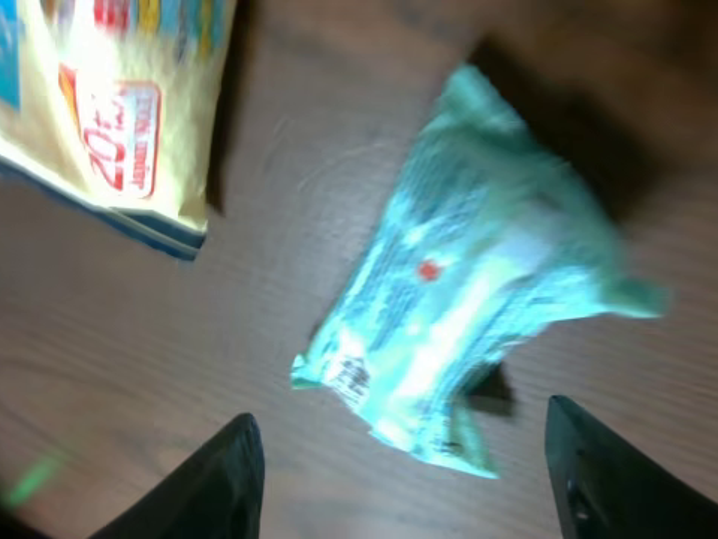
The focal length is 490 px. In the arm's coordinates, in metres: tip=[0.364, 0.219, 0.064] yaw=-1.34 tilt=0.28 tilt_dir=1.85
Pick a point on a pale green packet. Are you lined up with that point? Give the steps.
Pale green packet: pixel (491, 262)
Spot straight below the gripper: (433, 327)
Offset right in the image ≈ 0.013 m
Offset up in the image ≈ 0.022 m
Image right, in the arm's axes = (cos(yaw), sin(yaw)) = (cos(-1.34), sin(-1.34)) = (0.229, -0.973)
Image up, in the arm's axes = (-sin(yaw), cos(yaw)) = (0.973, 0.229)
Move = offset right * image right + offset up * image up = 0.013 * (0.229, -0.973) + 0.022 * (0.973, 0.229) = (0.024, -0.008) m
Goal = tip + move = (0.364, 0.219) + (0.024, -0.008) = (0.388, 0.211) m
Distance to move = sqrt(0.024^2 + (-0.008)^2) = 0.025 m
Lined up (within 0.02 m)? 0.025 >= 0.02, so no
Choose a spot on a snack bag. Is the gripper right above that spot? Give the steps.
Snack bag: pixel (69, 84)
Spot straight below the gripper: (433, 327)
Offset right in the image ≈ -0.092 m
Offset up in the image ≈ 0.062 m
Image right, in the arm's axes = (cos(yaw), sin(yaw)) = (cos(-1.34), sin(-1.34)) = (0.229, -0.973)
Image up, in the arm's axes = (-sin(yaw), cos(yaw)) = (0.973, 0.229)
Move = offset right * image right + offset up * image up = -0.092 * (0.229, -0.973) + 0.062 * (0.973, 0.229) = (0.039, 0.104) m
Goal = tip + move = (0.364, 0.219) + (0.039, 0.104) = (0.403, 0.323) m
Distance to move = sqrt(0.039^2 + 0.104^2) = 0.111 m
Lined up (within 0.02 m)? 0.111 >= 0.02, so no
